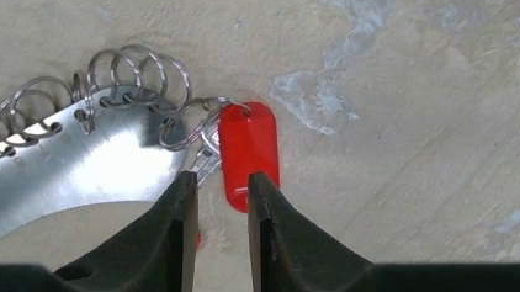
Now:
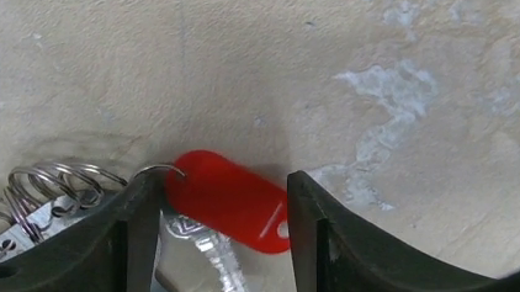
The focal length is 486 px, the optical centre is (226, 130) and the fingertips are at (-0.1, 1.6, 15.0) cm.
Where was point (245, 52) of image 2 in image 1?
out of view
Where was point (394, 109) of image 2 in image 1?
[356, 19]
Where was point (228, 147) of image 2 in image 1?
[211, 48]
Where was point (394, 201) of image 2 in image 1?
[360, 110]
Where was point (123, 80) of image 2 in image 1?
out of view
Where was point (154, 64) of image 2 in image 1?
out of view
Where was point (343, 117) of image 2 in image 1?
[311, 25]
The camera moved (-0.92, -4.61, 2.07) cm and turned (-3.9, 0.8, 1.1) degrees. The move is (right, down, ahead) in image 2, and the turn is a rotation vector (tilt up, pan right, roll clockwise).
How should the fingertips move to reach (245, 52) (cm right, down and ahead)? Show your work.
In image 1: out of view, so can't triangulate
Depth by eye ≈ 13.8 cm
Right of the camera = (x − centre x) × depth / focal length = (245 − 226) × 13.8 / 486 = 0.5 cm
Down from the camera = (y − centre y) × depth / focal length = (52 − 130) × 13.8 / 486 = -2.2 cm
From the fingertips = (right, down, depth) − fingertips = (0.5, -2.2, 13.8) − (-0.1, 1.6, 15.0) = (0.6, -3.8, -1.2) cm
If I closed now, would that point be between the fingertips? no
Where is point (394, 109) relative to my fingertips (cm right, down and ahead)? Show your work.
In image 1: (356, 19)
Lens distortion: small
Corrected for the turn = (356, 19) rotated by (3.9, -0.8, -1.1) degrees = (349, -18)
Shift in y = -18 − 109 = -127 px
Pixels from centre = -18 − 130 = -148 px
Depth = (focal length × move down − pixels from centre × move ahead) / shift = (486 × (-4.61) − (-148) × 2.07) / (-127) = (-2240.46 − (-306.36)) / (-127) = -1934.1 / (-127) = 15.2 cm
Right of the camera = (x − centre x) × depth / focal length = (394 − 226) × 15.2 / 486 = 5.3 cm
Down from the camera = (y − centre y) × depth / focal length = (109 − 130) × 15.2 / 486 = -0.7 cm
From the fingertips = (right, down, depth) − fingertips = (5.3, -0.7, 15.2) − (-0.1, 1.6, 15.0) = (5.4, -2.3, 0.2) cm
If I closed now, would that point be between the fingertips? no
